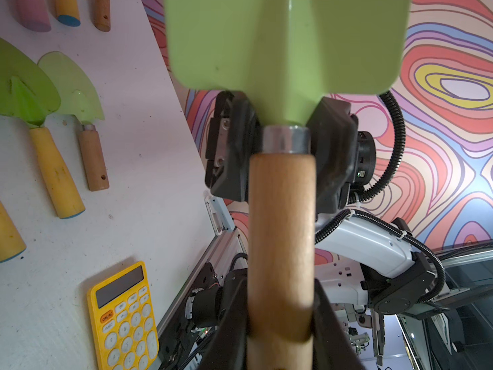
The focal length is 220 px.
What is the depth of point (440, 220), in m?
0.647
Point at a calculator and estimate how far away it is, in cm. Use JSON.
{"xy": [120, 305], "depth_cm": 29.4}
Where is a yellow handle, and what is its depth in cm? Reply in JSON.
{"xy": [57, 178], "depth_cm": 25.6}
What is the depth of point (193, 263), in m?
0.481
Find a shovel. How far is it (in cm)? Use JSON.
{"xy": [78, 93], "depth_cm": 31.4}
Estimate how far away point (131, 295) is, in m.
0.312
